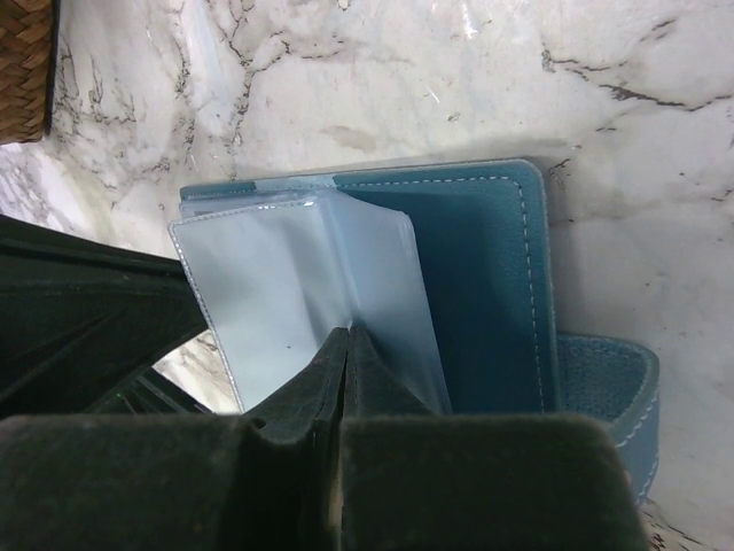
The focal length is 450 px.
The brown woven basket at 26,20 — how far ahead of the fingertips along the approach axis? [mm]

134 millimeters

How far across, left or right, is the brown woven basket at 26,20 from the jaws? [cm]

left 14.4 centimeters

